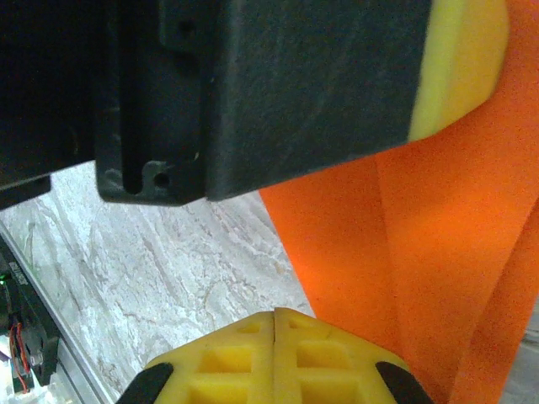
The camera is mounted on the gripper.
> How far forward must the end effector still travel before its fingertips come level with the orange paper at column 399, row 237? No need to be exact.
approx. 0.01 metres
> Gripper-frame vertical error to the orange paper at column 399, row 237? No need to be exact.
0.02 metres up
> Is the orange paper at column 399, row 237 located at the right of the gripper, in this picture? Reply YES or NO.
YES
